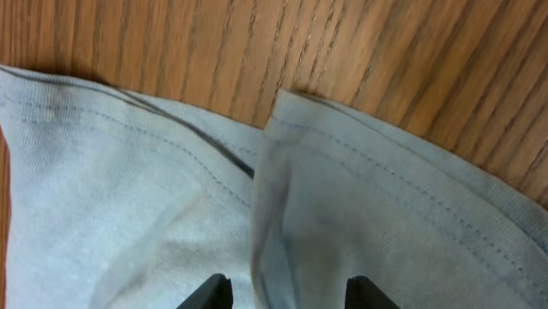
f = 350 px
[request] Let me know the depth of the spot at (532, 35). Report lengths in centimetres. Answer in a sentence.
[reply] Measured from the camera, the spot at (532, 35) is 9.5cm away.
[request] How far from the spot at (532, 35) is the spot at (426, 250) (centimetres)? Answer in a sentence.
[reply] The estimated distance from the spot at (532, 35) to the spot at (426, 250) is 7.4cm.
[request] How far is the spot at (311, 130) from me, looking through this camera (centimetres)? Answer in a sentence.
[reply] The depth at the spot at (311, 130) is 12.0cm.
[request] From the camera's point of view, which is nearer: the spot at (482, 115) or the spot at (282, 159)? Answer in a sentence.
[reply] In the comparison between the spot at (482, 115) and the spot at (282, 159), the closer to the camera is the spot at (482, 115).
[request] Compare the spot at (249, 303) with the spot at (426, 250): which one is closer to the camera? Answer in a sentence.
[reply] Of the spot at (249, 303) and the spot at (426, 250), the camera is closer to the spot at (426, 250).
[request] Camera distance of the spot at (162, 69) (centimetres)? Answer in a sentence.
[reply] Measured from the camera, the spot at (162, 69) is 13.5cm away.
